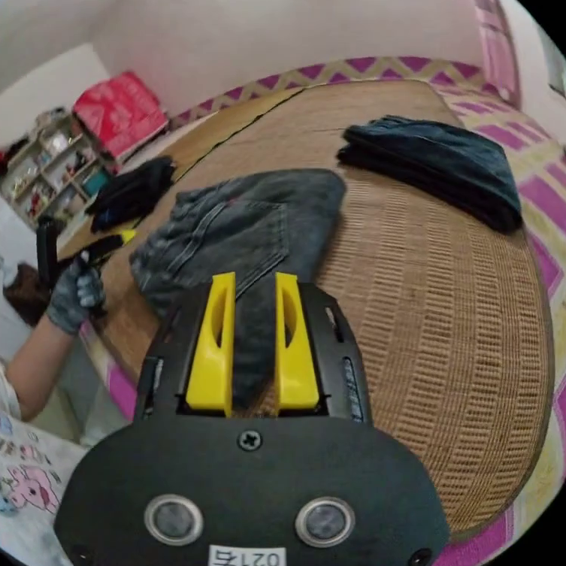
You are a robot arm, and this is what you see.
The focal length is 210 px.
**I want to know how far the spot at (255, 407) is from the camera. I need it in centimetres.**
19.9

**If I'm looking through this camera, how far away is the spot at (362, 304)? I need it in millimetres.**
233

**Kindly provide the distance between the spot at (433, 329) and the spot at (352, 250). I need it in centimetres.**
14.2

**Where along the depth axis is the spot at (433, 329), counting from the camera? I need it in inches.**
7.6

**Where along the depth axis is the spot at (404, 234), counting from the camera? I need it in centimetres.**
26.9

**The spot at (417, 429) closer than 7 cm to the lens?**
Nope

